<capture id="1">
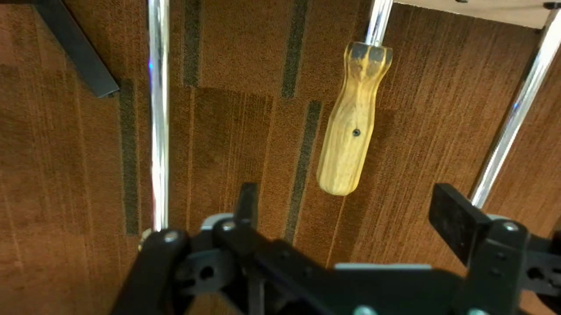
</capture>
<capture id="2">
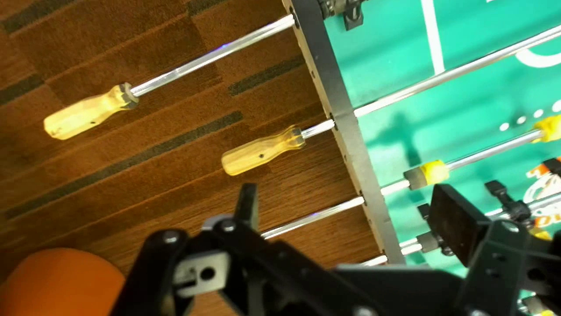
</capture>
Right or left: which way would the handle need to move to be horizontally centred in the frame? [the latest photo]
right
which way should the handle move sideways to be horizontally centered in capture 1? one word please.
left
